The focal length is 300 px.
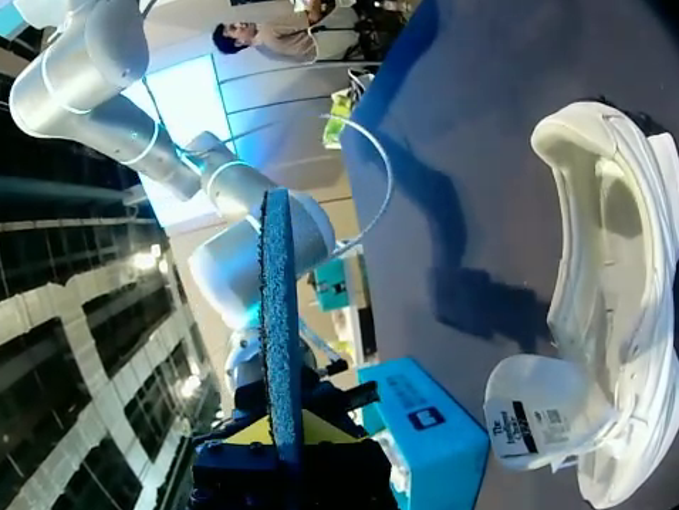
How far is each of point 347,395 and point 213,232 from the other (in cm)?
221.4

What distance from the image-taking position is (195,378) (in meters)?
5.866

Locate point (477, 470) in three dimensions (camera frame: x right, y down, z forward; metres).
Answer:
(0.246, 0.334, 0.359)

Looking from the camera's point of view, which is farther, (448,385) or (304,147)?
(304,147)

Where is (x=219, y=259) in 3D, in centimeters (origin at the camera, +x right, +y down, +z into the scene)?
(-13.1, 0.3, 31.3)

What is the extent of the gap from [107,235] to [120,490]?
4520 mm

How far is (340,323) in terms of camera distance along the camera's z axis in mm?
1970

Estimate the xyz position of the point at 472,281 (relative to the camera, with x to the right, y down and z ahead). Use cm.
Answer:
(19.5, 3.3, 40.9)

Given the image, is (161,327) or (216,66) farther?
(161,327)

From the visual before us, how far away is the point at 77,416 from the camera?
245.9 centimetres

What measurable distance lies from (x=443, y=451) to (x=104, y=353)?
5143mm

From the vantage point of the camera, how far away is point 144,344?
4524 millimetres

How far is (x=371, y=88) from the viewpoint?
0.598 metres

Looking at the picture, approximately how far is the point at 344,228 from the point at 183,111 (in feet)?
4.637

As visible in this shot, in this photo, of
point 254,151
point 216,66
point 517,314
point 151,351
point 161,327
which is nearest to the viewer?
point 517,314

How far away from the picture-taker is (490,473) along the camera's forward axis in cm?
34.2

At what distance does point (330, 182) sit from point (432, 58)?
1.891 metres

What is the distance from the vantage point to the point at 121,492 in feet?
8.230

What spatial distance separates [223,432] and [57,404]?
14.604ft

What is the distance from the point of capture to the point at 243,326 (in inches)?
12.99

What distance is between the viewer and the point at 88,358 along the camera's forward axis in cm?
313.7

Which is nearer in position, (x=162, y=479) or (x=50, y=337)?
(x=50, y=337)

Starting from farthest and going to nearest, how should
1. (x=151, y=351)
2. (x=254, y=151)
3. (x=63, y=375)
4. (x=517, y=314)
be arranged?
(x=151, y=351), (x=63, y=375), (x=254, y=151), (x=517, y=314)
